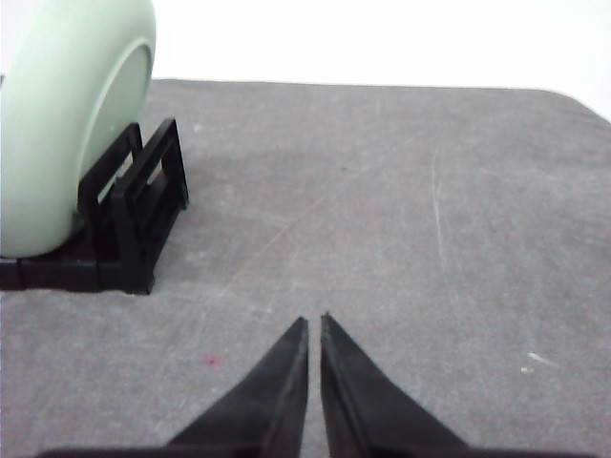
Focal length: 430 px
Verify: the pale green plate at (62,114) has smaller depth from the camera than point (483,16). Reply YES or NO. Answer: YES
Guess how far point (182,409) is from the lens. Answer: Approx. 22.6 cm
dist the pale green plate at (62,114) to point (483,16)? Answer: Approx. 61.3 cm
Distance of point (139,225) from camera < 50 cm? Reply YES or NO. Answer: YES
